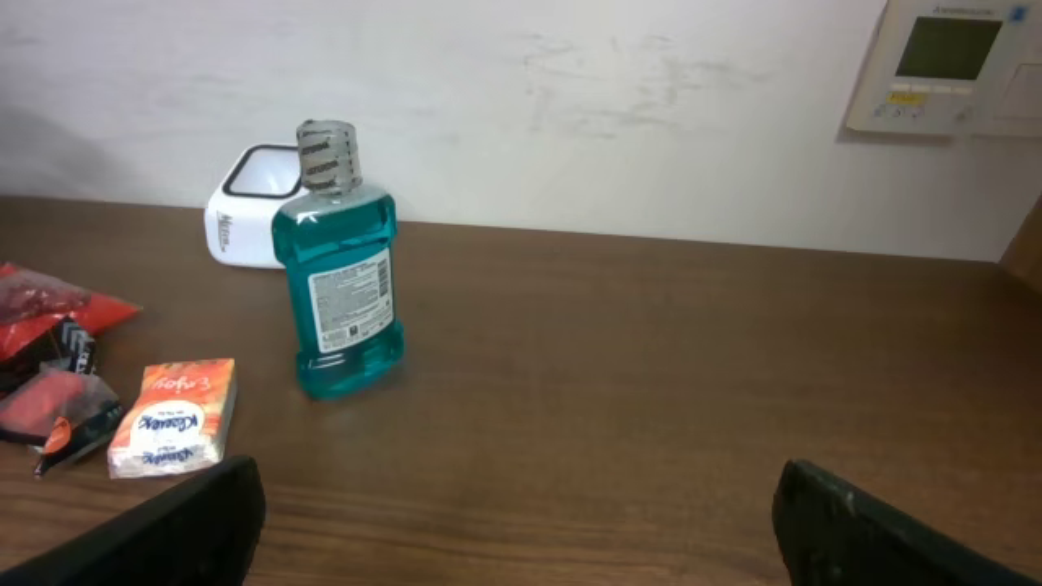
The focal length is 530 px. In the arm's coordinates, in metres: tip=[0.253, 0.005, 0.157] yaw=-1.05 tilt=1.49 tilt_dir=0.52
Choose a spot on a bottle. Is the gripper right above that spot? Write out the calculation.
Bottle: at (334, 227)
Spot straight below the gripper: below the image
Error right in the image ≈ -0.104 m
Error up in the image ≈ 0.216 m
Image right, in the arm's axes = (cos(yaw), sin(yaw)) = (cos(-1.05), sin(-1.05)) = (0.498, -0.867)
Image up, in the arm's axes = (-sin(yaw), cos(yaw)) = (0.867, 0.498)
Move = error right × image right + error up × image up = -0.104 × (0.498, -0.867) + 0.216 × (0.867, 0.498) = (0.135, 0.198) m
New position = tip + move = (0.253, 0.005) + (0.135, 0.198) = (0.388, 0.203) m
Length of the move = √(0.135² + 0.198²) = 0.240 m
Lined up (within 0.02 m)? 0.240 ≥ 0.02, so no
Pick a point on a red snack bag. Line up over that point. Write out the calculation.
Red snack bag: at (41, 298)
Spot straight below the gripper: below the image
Error right in the image ≈ -0.332 m
Error up in the image ≈ 0.253 m
Image right, in the arm's axes = (cos(yaw), sin(yaw)) = (cos(-1.05), sin(-1.05)) = (0.498, -0.867)
Image up, in the arm's axes = (-sin(yaw), cos(yaw)) = (0.867, 0.498)
Move = error right × image right + error up × image up = -0.332 × (0.498, -0.867) + 0.253 × (0.867, 0.498) = (0.054, 0.414) m
New position = tip + move = (0.253, 0.005) + (0.054, 0.414) = (0.307, 0.419) m
Length of the move = √(0.054² + 0.414²) = 0.418 m
Lined up before the move (within 0.02 m)? 0.418 ≥ 0.02, so no
